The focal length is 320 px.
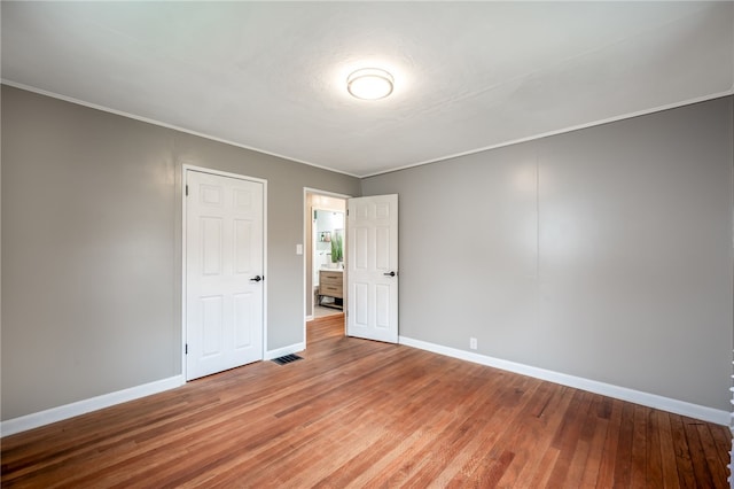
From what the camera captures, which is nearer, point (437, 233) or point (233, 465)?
point (233, 465)

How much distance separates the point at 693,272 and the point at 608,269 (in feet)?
1.76

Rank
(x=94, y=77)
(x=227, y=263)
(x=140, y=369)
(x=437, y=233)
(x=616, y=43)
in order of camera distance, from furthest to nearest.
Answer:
(x=437, y=233) > (x=227, y=263) > (x=140, y=369) > (x=94, y=77) > (x=616, y=43)

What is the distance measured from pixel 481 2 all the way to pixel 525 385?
10.3ft

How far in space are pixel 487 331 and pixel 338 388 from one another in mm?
1801

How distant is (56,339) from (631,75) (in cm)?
454

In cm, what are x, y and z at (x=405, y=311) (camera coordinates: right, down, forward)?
(54, 93, 439)

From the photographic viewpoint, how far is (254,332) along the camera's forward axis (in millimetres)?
3643

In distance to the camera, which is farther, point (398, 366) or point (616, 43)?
point (398, 366)

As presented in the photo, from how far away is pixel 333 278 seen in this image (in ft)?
22.5

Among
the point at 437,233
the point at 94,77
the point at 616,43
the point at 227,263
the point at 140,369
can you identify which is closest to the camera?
the point at 616,43

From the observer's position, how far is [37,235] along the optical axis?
7.62ft

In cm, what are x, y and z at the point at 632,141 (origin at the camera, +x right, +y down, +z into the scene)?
(232, -90, 276)

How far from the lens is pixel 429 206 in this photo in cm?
416

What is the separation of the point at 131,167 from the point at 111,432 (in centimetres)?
210

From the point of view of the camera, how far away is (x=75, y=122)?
2498 millimetres

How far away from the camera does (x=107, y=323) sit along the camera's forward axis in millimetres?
2613

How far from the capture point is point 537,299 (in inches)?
129

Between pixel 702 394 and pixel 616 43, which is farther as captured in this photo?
pixel 702 394

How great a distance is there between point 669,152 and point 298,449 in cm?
367

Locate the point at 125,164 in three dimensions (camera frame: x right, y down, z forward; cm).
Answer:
(-210, -69, 274)

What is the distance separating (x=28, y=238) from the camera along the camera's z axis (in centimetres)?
229

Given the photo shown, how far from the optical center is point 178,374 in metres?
3.02
